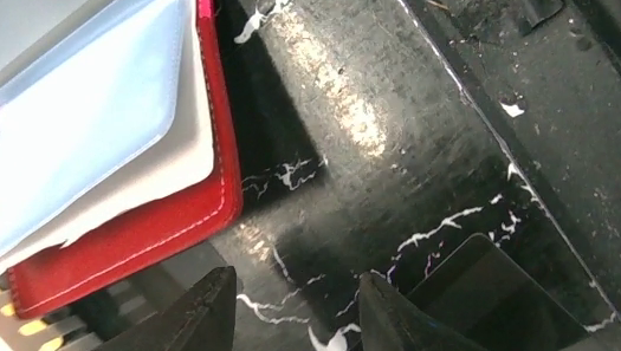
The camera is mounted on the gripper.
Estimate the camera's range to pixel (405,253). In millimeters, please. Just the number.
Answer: 146
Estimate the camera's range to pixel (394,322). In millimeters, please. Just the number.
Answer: 99
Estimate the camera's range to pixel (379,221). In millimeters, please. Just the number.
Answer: 148
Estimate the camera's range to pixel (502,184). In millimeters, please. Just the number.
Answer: 136
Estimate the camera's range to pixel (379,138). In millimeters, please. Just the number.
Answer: 145
